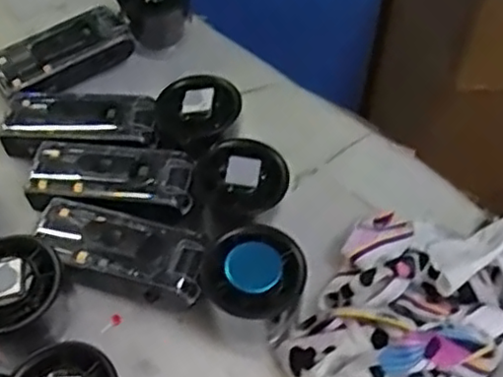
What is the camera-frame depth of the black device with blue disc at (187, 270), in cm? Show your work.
Edges: (50, 201), (301, 297)
Real size across the view ≈ 16.5 cm
Apparent size = √((301 - 50)² + (297 - 201)²) = 269 px
Focal length ≈ 670 px
Distance = focal length × real size / apparent size = 670 × 16.5 / 269 = 41.1 cm
